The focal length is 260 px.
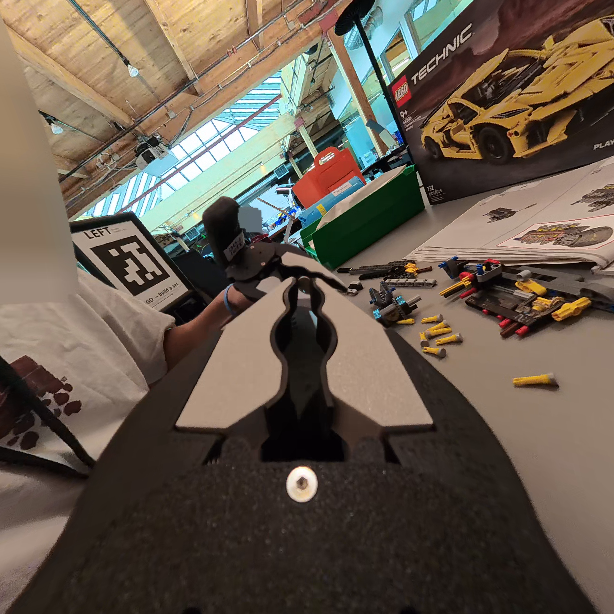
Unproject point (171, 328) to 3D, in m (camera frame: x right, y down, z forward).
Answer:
(-0.254, 0.041, 0.484)

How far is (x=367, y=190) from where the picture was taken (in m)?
0.588

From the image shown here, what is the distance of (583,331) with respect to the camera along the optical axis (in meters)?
0.177

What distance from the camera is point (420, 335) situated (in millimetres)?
259

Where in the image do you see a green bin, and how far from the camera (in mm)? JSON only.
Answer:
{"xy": [365, 222], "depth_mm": 596}

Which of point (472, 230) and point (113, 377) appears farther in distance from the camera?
point (472, 230)

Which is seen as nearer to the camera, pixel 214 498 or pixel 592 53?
pixel 214 498

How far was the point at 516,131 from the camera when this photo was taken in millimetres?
396

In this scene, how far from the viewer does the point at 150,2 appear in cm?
254.5

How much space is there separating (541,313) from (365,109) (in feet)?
19.355

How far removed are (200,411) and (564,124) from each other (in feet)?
1.795

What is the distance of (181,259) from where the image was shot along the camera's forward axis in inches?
58.70

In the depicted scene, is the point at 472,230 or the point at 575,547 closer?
the point at 575,547

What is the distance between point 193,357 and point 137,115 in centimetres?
589.5

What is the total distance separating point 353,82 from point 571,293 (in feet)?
19.616

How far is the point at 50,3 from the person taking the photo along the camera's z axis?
7.665 ft

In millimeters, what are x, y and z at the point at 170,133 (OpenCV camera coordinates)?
(-2418, -3070, 4567)

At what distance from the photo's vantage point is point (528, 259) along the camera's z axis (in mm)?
252
